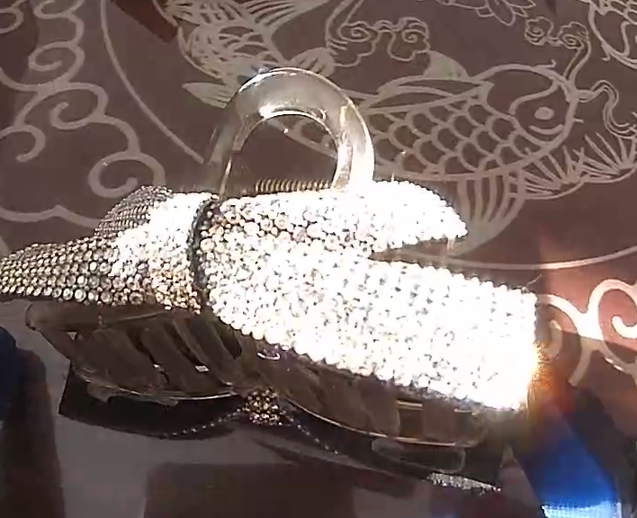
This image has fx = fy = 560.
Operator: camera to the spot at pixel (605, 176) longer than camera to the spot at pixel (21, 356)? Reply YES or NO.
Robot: YES.
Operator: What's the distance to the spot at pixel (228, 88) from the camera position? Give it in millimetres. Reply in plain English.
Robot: Approximately 148 millimetres.
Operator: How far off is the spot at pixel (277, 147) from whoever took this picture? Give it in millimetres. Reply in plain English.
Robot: 141 millimetres from the camera.
